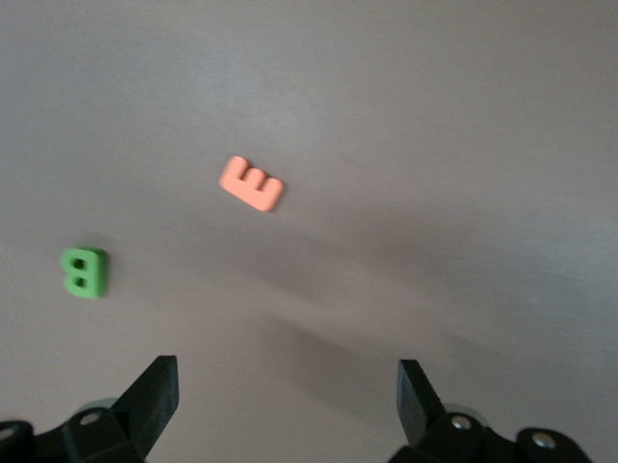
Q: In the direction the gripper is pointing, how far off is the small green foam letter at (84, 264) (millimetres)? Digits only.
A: 77
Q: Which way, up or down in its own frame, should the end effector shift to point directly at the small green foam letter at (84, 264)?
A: up
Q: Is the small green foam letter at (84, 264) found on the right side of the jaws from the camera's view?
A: nope
